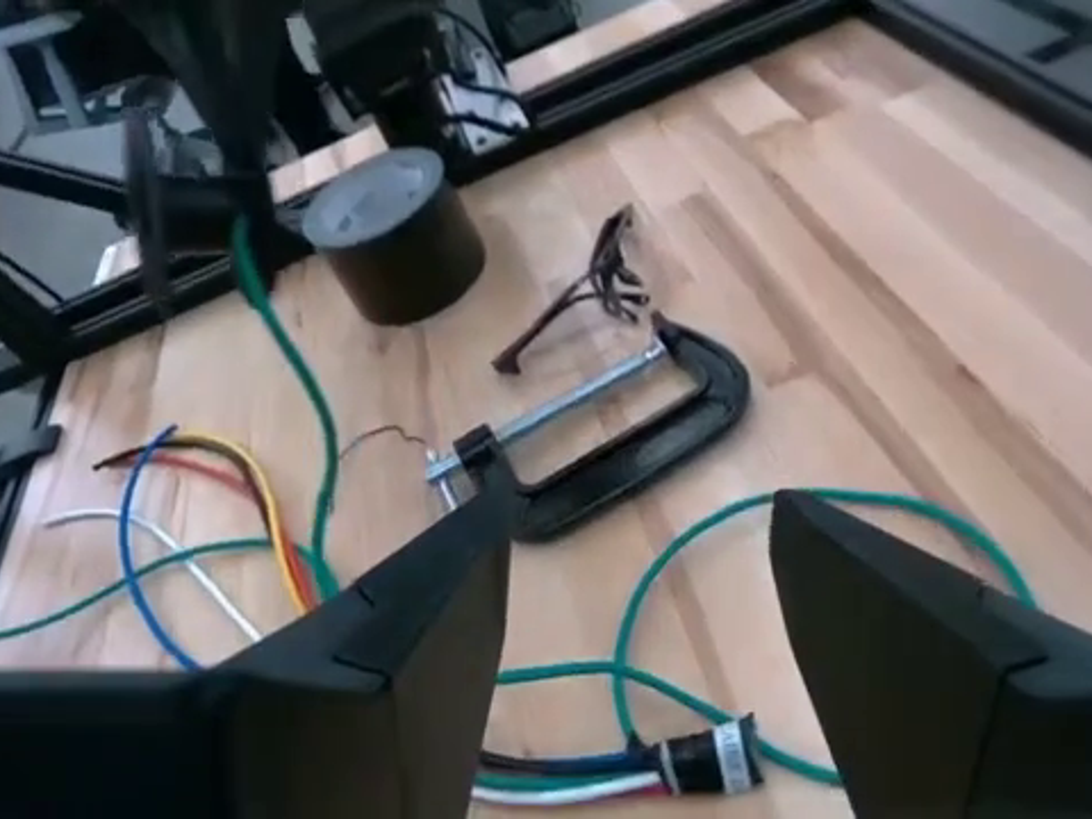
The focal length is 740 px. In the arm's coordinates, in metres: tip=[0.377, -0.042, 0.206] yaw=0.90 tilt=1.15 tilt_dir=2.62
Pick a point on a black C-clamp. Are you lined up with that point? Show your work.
Black C-clamp: at (638, 456)
Spot straight below the gripper: below the picture
Offset right in the picture ~ -0.042 m
Offset up in the picture ~ 0.175 m
Picture right, in the arm's axes = (cos(yaw), sin(yaw)) = (cos(0.90), sin(0.90)) = (0.622, 0.783)
Picture up, in the arm's axes = (-sin(yaw), cos(yaw)) = (-0.783, 0.622)
Move = offset right * picture right + offset up * picture up = -0.042 * (0.622, 0.783) + 0.175 * (-0.783, 0.622) = (-0.163, 0.076) m
New position = tip + move = (0.377, -0.042) + (-0.163, 0.076) = (0.214, 0.034) m
Length of the move = sqrt((-0.163)**2 + 0.076**2) = 0.180 m
Lined up (within 0.02 m)? 0.180 >= 0.02, so no
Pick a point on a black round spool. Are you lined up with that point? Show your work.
Black round spool: at (390, 230)
Spot straight below the gripper: below the picture
Offset right in the picture ~ -0.174 m
Offset up in the picture ~ 0.335 m
Picture right, in the arm's axes = (cos(yaw), sin(yaw)) = (cos(0.90), sin(0.90)) = (0.622, 0.783)
Picture up, in the arm's axes = (-sin(yaw), cos(yaw)) = (-0.783, 0.622)
Move = offset right * picture right + offset up * picture up = -0.174 * (0.622, 0.783) + 0.335 * (-0.783, 0.622) = (-0.371, 0.072) m
New position = tip + move = (0.377, -0.042) + (-0.371, 0.072) = (0.006, 0.030) m
Length of the move = sqrt((-0.371)**2 + 0.072**2) = 0.378 m
Lined up (within 0.02 m)? 0.378 >= 0.02, so no
